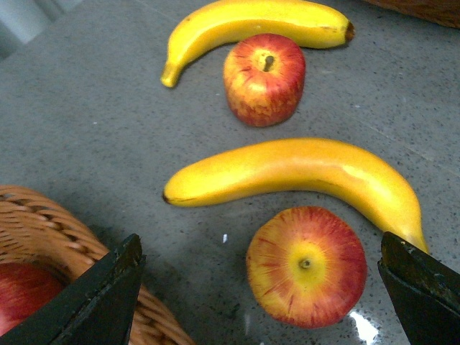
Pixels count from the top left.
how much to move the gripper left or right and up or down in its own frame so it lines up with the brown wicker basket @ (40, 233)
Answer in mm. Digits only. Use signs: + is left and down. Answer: 142, 65
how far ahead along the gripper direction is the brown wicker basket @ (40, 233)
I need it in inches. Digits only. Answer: 3.0
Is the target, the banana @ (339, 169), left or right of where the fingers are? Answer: right
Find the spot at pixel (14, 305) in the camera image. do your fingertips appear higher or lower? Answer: higher
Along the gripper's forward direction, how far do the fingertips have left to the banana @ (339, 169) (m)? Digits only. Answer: 0.097
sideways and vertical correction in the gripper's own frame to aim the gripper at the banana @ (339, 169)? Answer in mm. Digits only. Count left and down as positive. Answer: -67, 25
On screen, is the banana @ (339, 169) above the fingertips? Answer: yes
